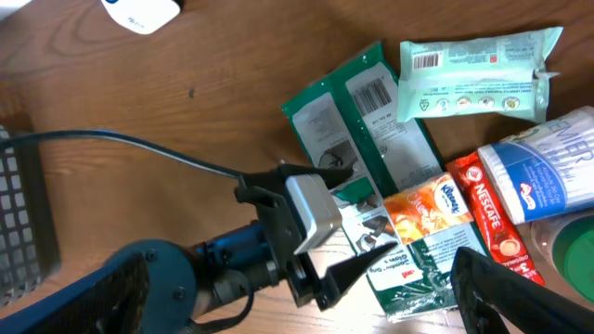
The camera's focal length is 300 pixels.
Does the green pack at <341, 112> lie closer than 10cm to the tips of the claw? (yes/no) no
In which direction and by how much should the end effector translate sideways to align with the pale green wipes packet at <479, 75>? 17.3cm to the right, approximately.
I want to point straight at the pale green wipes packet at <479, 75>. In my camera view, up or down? It's up.
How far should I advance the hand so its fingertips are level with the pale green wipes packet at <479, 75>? I'd say 22.0cm.
